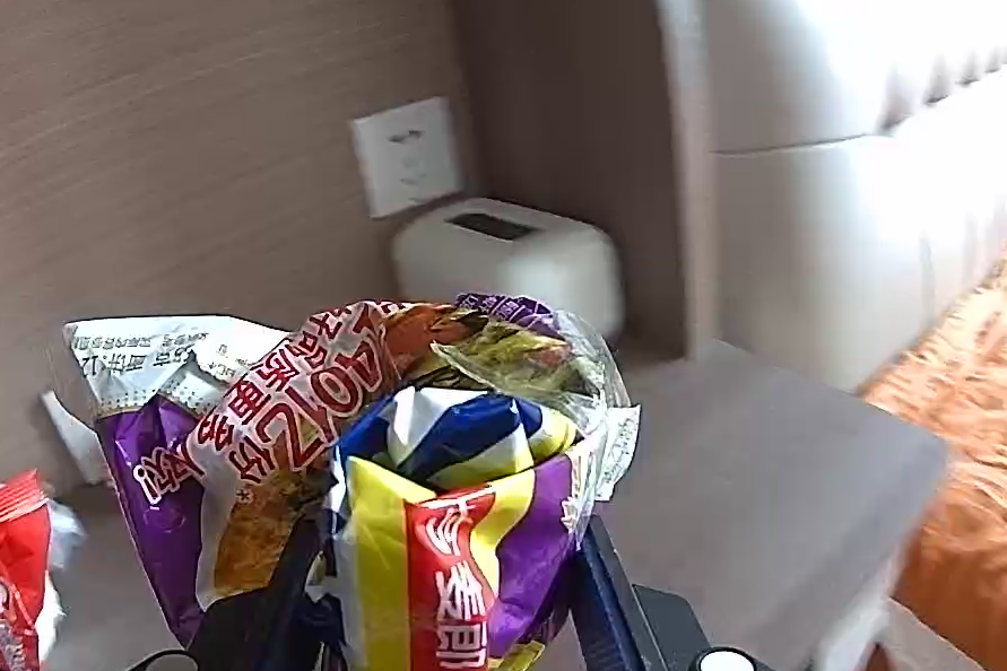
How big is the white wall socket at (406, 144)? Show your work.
Actual size ≈ 8.4 cm
Edge pixels: (397, 107), (421, 204)
Size in pixels = √((421 − 397)² + (204 − 107)²) = 100 px
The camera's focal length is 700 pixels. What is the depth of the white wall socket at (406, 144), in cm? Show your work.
Depth = focal length × actual size ÷ size in pixels = 700 × 8.4 ÷ 100 = 58.8 cm
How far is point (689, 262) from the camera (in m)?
0.446
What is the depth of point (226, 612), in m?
0.086
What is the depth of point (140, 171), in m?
0.443
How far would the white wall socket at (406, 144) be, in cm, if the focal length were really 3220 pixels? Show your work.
Depth = focal length × actual size ÷ size in pixels = 3220 × 8.4 ÷ 100 = 270.5 cm
